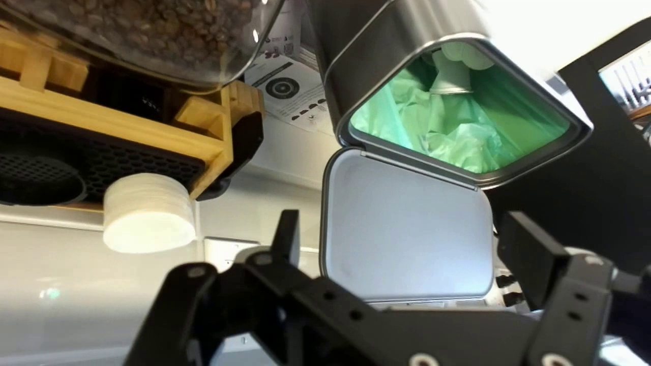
(1) In this picture, how far from the camera is the point at [96, 170]? Roughly is fine.
Solution: 28 cm
(2) how far the point at [553, 318] from the point at [618, 143]
Roughly is fine.
Solution: 56 cm
(3) depth from camera for the point at [127, 316]
Roughly is fine.
Solution: 32 cm
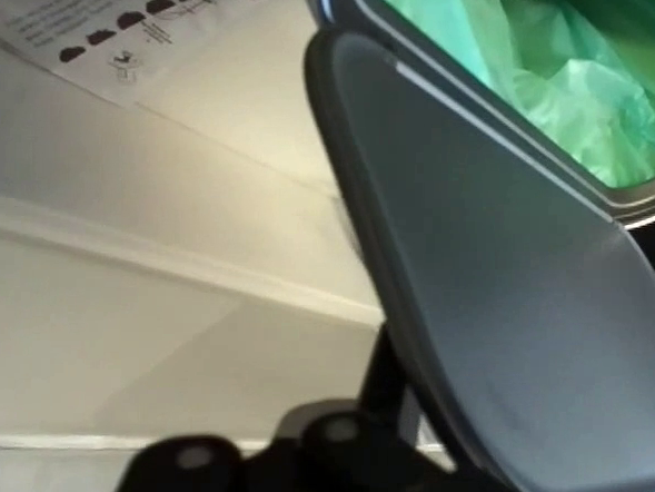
(4) In this picture, how far from the camera is the point at [593, 23]? Roughly is fine.
Solution: 36 cm
(5) how far the point at [417, 65] from the point at [47, 78]
Roughly is fine.
Solution: 30 cm
(6) depth from camera for the point at [47, 78]
Roughly is fine.
Solution: 45 cm
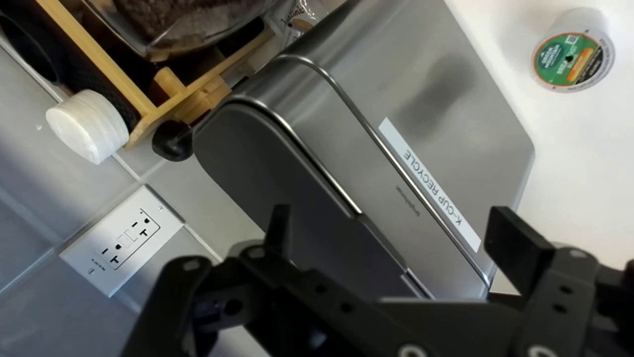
(7) In this picture, how far from the camera is the point at [248, 206]? Roughly is fine.
Solution: 28 cm
(8) how far the point at [336, 212] from the point at [402, 33]
Roughly is fine.
Solution: 15 cm
(9) depth from camera for the point at [402, 33]
Roughly is fine.
Solution: 27 cm
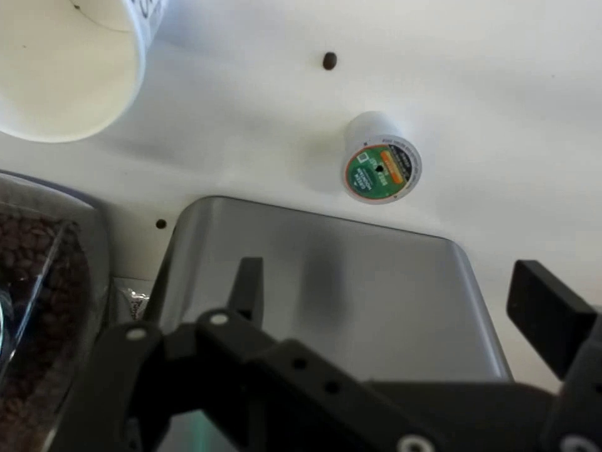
(10) In this picture, how far from the camera is the point at [37, 62]? Roughly is fine.
Solution: 21 cm
(11) how far the point at [316, 385] from the point at [37, 62]
Roughly is fine.
Solution: 21 cm
(12) depth from camera for the point at [316, 385]
Roughly is fine.
Solution: 9 cm
